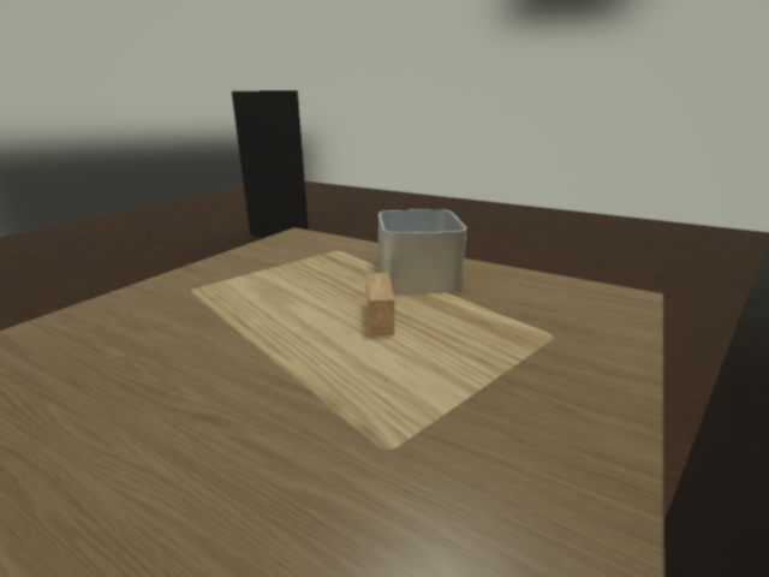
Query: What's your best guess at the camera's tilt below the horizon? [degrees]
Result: 24
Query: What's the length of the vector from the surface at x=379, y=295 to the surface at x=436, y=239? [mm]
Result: 172
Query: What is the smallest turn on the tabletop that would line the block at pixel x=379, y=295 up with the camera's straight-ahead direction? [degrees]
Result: 5
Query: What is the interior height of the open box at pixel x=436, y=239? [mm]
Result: 110
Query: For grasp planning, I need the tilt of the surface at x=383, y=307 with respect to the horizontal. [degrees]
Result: 89
